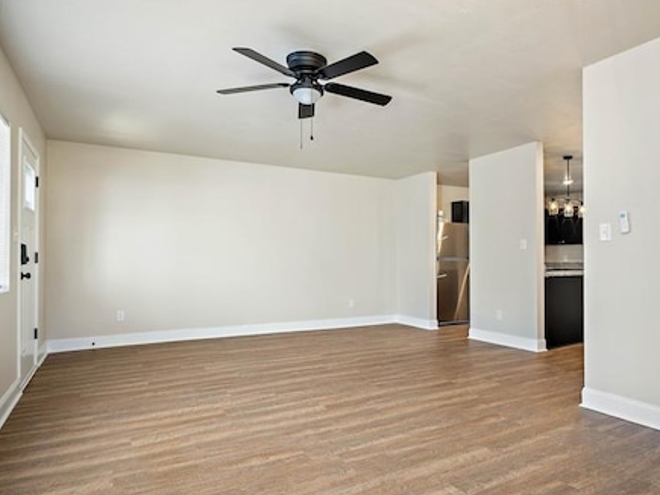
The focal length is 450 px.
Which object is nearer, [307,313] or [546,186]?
[307,313]

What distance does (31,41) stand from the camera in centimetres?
294

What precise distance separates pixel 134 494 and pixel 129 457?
0.43m

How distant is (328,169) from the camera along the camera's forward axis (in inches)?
262

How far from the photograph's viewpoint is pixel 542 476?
2.01 metres

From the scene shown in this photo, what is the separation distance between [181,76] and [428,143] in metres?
2.75

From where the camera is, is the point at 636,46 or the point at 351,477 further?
the point at 636,46

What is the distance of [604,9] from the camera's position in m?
2.33

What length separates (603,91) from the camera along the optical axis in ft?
9.56

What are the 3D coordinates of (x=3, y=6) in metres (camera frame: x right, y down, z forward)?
(-1.67, -1.24, 2.57)

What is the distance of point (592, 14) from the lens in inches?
93.5

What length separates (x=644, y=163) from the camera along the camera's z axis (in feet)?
8.79

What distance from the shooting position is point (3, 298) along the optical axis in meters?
3.16

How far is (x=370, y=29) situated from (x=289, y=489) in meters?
2.45

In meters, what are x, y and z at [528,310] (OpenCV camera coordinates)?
(2.28, 0.72, 4.94)

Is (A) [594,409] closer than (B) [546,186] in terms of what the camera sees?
Yes

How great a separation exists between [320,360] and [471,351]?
1.70 metres

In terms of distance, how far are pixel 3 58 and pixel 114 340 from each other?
3398 millimetres

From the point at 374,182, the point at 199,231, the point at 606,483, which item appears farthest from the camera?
the point at 374,182

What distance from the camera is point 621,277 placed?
110 inches

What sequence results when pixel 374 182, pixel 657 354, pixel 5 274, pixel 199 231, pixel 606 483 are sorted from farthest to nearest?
pixel 374 182, pixel 199 231, pixel 5 274, pixel 657 354, pixel 606 483

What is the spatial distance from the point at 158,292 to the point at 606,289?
4.96 meters

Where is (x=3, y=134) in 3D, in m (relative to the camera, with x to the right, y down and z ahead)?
(-2.18, -0.75, 3.31)
